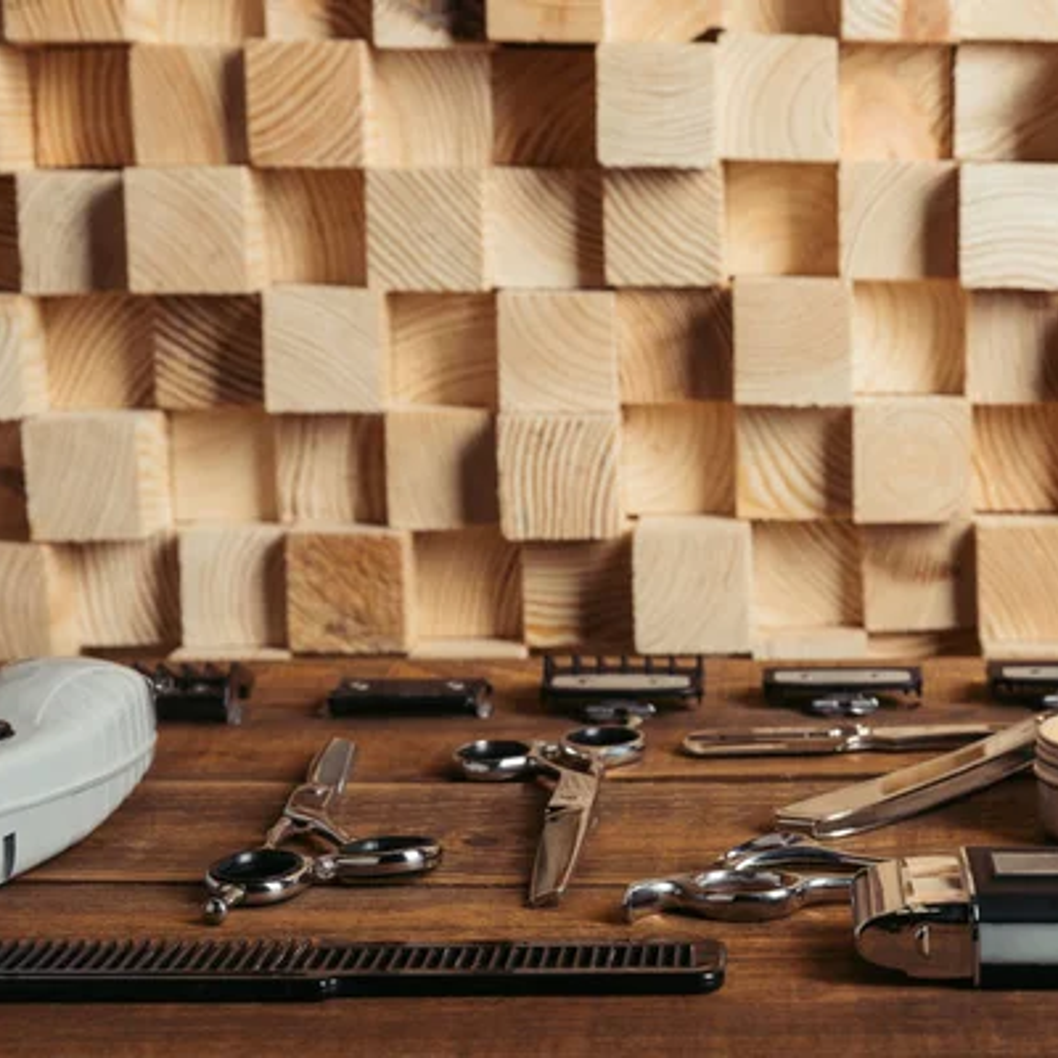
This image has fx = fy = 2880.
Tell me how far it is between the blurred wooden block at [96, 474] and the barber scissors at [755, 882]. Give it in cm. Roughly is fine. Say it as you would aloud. forty-six centimetres
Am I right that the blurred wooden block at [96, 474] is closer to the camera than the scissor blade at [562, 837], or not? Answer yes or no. no
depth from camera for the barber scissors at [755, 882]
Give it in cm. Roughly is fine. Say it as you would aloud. seventy-eight centimetres
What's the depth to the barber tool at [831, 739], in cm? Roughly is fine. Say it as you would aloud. ninety-two centimetres
